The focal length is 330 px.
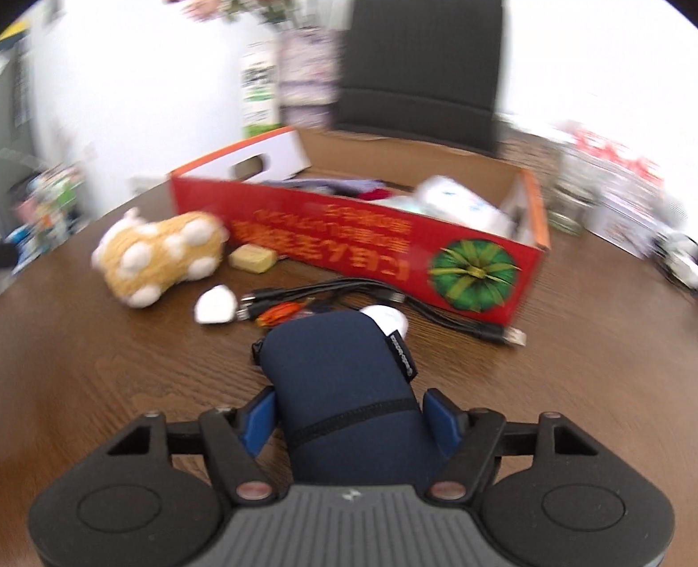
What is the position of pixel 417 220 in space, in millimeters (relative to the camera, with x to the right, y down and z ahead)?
(43, -40, 205)

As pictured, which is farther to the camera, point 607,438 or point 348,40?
point 348,40

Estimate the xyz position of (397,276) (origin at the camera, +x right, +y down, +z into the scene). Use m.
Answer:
(0.035, -0.005, 0.238)

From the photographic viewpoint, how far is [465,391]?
181mm

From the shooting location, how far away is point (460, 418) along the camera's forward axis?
9.0cm

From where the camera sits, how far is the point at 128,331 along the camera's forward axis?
0.209m

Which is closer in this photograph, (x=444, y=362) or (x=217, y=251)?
(x=444, y=362)

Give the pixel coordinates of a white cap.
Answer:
(389, 319)

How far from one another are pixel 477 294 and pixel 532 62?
0.483m

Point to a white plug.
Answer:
(215, 303)

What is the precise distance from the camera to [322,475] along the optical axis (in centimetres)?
9.9

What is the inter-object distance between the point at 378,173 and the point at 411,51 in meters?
0.211

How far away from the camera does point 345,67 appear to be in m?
0.460

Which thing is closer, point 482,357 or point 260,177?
point 482,357

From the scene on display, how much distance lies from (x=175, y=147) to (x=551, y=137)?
3.224ft

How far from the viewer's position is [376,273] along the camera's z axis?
0.244 meters

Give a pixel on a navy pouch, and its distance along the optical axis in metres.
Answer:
(347, 385), 0.120 metres

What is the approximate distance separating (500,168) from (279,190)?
10.82 inches

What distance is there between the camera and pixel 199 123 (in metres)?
0.782

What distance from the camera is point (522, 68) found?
16.46 inches

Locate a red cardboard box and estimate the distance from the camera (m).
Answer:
(334, 243), 0.244 m

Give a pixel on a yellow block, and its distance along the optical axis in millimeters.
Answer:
[252,258], 266 millimeters
